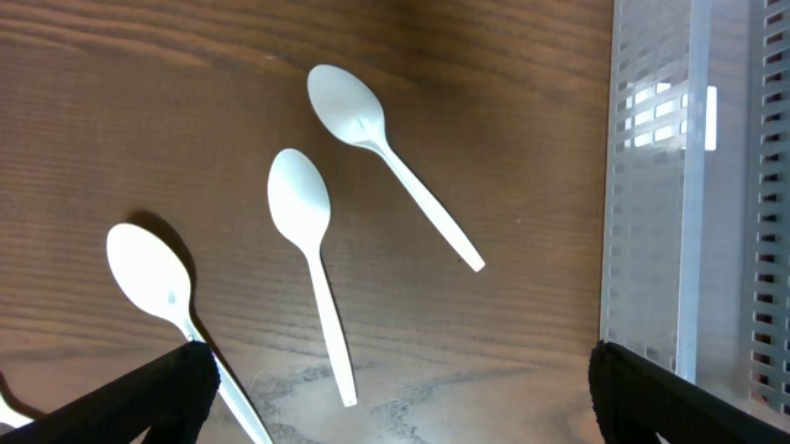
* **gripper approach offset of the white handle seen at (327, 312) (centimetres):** 13.5
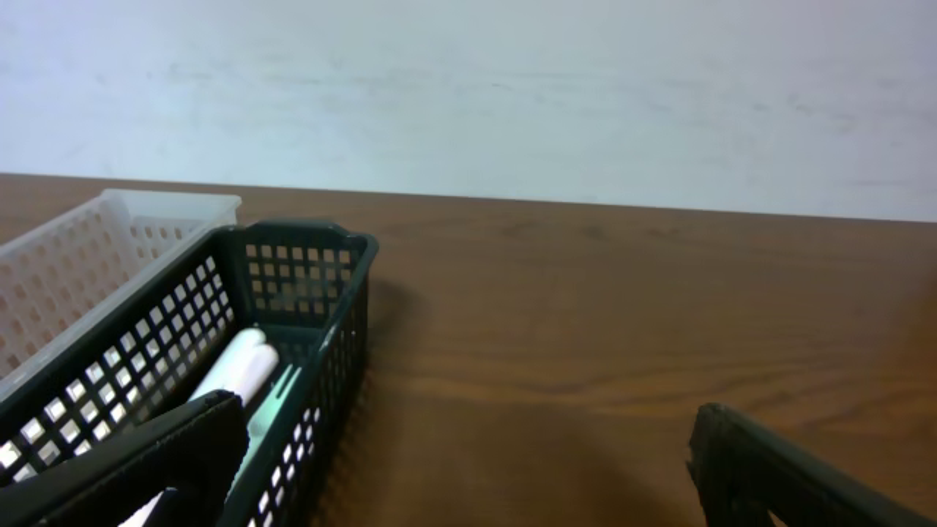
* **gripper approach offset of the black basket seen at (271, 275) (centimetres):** 25.8
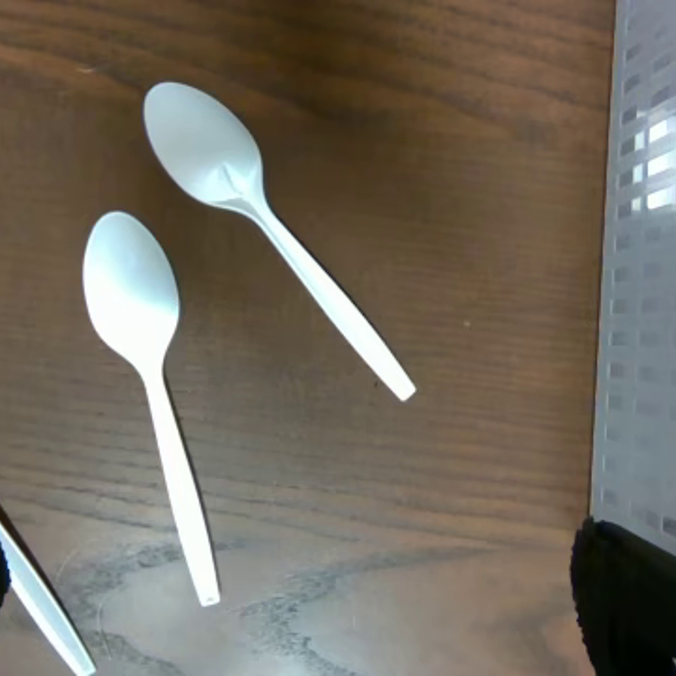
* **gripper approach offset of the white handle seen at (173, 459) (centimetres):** 13.7
